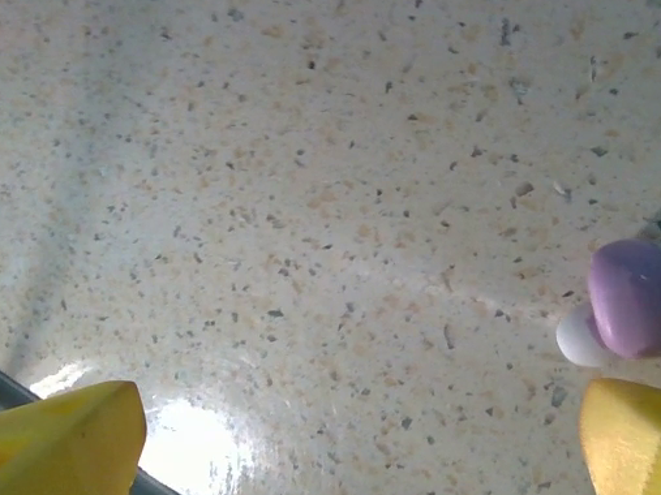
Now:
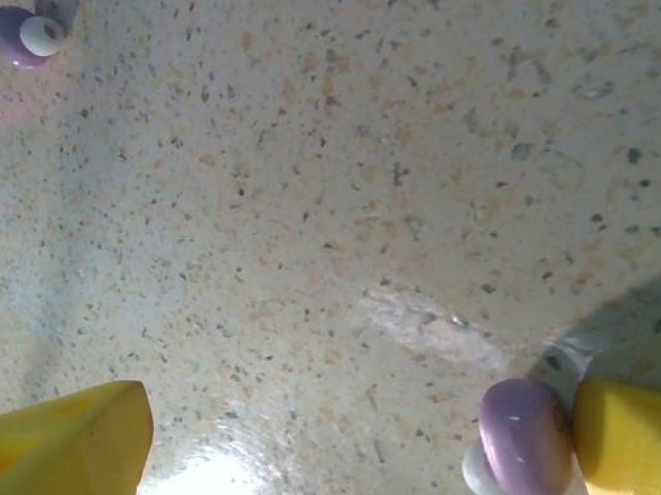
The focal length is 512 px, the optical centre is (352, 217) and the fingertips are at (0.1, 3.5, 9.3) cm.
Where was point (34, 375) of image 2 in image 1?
[37, 290]
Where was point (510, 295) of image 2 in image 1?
[625, 156]
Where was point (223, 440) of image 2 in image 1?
[263, 342]
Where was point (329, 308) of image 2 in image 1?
[406, 187]
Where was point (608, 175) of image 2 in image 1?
out of view
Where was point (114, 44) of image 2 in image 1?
out of view
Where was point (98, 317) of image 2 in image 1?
[121, 219]
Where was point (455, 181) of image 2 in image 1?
[575, 36]
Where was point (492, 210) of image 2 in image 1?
[615, 65]
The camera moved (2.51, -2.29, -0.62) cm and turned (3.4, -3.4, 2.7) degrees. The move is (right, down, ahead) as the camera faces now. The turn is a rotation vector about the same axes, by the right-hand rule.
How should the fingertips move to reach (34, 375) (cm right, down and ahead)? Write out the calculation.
Match in image 1: (37, 290)
Lens distortion: small
Without the rotation = (37, 290) rotated by (-3.4, 3.4, -2.7) degrees = (79, 332)
Parallax in x = 79 - 34 = 45 px
Pixels from centre = 79 - 352 = -273 px
Depth = (focal length · move right - pixels from centre · move ahead) / parallax = (512 · 2.51 - (-273) · (-0.62)) / 45 = (1285.12 - 169.26) / 45 = 1115.86 / 45 = 24.8 cm
Right of the camera ≈ -15.6 cm
Down from the camera ≈ 7.8 cm
From the fingertips = (right, down, depth) - fingertips = (-15.6, 7.8, 24.8) - (0.1, 3.5, 9.3) = (-15.7, 4.3, 15.5) cm
If I closed now, would that point be between the fingertips? no
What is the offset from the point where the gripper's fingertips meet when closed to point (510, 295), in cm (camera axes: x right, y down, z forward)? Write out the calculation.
Match in image 1: (625, 156)
Lens distortion: small
Without the rotation = (625, 156) rotated by (-3.4, 3.4, -2.7) degrees = (661, 171)
Parallax in x = 661 - 510 = 151 px
Pixels from centre = 661 - 352 = 309 px
Depth = (focal length · move right - pixels from centre · move ahead) / parallax = (512 · 2.51 - 309 · (-0.62)) / 151 = (1285.12 - (-191.58)) / 151 = 1476.7 / 151 = 9.8 cm
Right of the camera = (x - centre x) · depth / focal length = (510 - 352) · 9.8 / 512 = 3.0 cm
Down from the camera = (y - centre y) · depth / focal length = (295 - 217) · 9.8 / 512 = 1.5 cm
From the fingertips = (right, down, depth) - fingertips = (3.0, 1.5, 9.8) - (0.1, 3.5, 9.3) = (2.9, -2.0, 0.5) cm
If I closed now, would that point be between the fingertips? maybe
